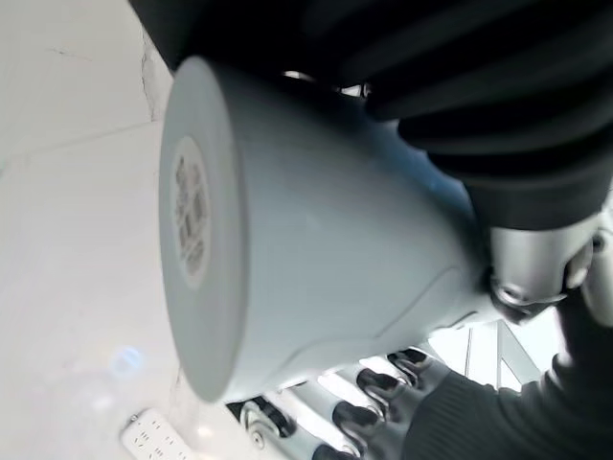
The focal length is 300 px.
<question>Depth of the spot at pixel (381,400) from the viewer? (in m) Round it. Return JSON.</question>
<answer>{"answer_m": 0.11}</answer>
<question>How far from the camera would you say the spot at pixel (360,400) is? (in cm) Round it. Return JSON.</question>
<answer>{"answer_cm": 12}</answer>
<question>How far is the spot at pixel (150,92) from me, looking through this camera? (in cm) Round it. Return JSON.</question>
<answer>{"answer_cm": 53}</answer>
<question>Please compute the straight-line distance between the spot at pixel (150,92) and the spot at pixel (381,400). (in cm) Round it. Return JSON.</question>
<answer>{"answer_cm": 62}</answer>
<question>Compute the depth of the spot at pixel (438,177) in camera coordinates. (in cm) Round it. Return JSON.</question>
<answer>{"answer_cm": 8}</answer>
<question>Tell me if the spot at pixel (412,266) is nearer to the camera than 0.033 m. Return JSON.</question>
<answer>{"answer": false}</answer>
